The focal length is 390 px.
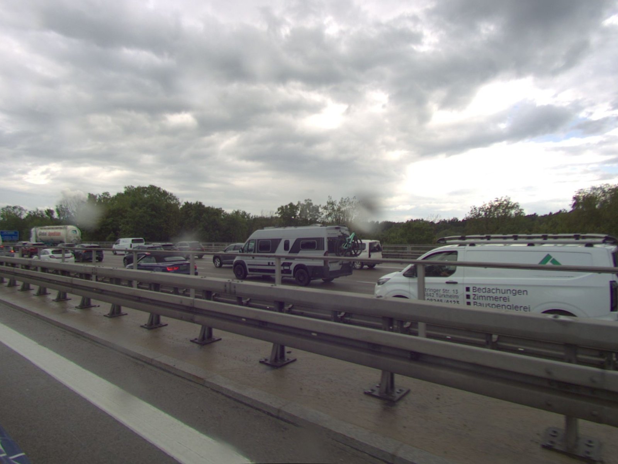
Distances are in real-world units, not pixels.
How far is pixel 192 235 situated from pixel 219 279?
55.7 metres

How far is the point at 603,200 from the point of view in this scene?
37054 mm

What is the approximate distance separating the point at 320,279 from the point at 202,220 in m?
64.2

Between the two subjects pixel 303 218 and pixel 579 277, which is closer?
pixel 579 277

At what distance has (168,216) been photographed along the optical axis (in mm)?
72545

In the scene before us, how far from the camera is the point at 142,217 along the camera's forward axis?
75236mm

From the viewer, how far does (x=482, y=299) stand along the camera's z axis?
26.5 feet

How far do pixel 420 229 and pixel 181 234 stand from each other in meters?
47.0

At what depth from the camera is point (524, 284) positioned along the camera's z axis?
7619mm

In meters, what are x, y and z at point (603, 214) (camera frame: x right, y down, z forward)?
(27.29, -1.62, 37.13)

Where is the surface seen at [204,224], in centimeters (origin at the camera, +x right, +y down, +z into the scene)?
(-2012, -133, 7313)

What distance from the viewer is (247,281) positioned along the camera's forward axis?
738 inches

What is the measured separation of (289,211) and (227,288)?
5453cm

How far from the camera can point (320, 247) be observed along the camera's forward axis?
1791 centimetres

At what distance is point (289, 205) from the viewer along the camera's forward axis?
232ft

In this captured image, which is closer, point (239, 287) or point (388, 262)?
point (388, 262)

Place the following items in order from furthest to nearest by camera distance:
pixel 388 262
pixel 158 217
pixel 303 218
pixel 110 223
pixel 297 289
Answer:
pixel 158 217 → pixel 110 223 → pixel 303 218 → pixel 297 289 → pixel 388 262

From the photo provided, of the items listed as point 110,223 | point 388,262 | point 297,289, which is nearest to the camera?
point 388,262

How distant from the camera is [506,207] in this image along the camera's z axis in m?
75.8

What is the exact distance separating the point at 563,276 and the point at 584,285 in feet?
1.09

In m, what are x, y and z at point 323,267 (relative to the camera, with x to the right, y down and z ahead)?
(0.56, 1.40, 15.84)

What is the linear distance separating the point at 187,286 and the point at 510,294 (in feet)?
42.8
